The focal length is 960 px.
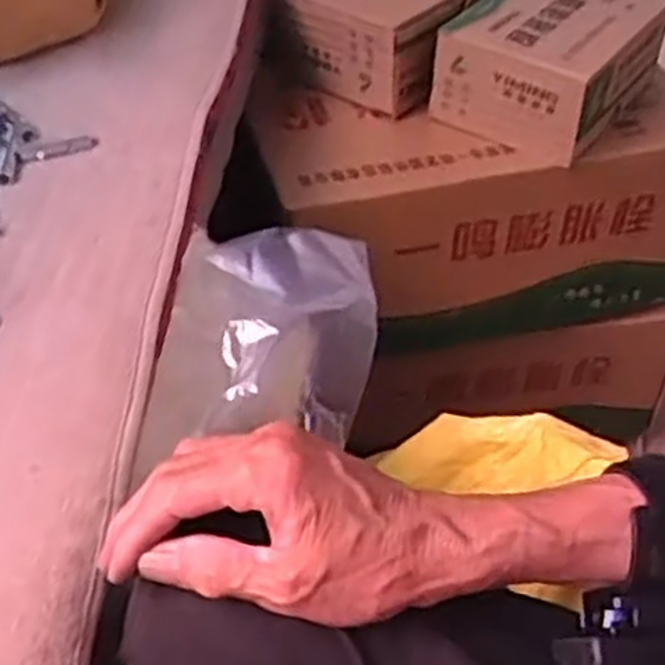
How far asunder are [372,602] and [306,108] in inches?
20.36

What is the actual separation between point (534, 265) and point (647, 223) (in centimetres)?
10.2

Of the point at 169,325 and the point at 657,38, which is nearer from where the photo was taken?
the point at 169,325

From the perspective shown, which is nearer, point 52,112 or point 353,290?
point 353,290

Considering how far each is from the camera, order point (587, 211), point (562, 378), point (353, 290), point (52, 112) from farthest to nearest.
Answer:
point (562, 378)
point (587, 211)
point (52, 112)
point (353, 290)

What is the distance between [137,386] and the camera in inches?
18.36

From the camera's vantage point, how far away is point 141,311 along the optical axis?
19.83 inches

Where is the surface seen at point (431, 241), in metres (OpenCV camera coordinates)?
(0.077, -0.071, 0.751)

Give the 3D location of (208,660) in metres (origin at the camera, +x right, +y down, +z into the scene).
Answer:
(-0.048, 0.128, 0.377)

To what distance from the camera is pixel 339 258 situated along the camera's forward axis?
57.1 centimetres

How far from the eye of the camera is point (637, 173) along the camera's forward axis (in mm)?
762

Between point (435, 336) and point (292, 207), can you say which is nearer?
point (292, 207)

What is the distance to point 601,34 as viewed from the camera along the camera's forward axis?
2.402ft

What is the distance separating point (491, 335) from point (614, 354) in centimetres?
13.7

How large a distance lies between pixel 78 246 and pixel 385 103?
334 millimetres

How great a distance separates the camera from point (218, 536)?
36.2 centimetres

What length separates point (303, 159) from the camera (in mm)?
735

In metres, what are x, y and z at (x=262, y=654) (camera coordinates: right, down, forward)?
(-0.027, 0.123, 0.369)

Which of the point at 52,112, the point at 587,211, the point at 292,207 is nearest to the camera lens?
the point at 52,112

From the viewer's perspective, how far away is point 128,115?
0.625 m

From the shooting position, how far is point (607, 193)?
0.768 metres

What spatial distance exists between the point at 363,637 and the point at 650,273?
0.566 m

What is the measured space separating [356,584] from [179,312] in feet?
0.761
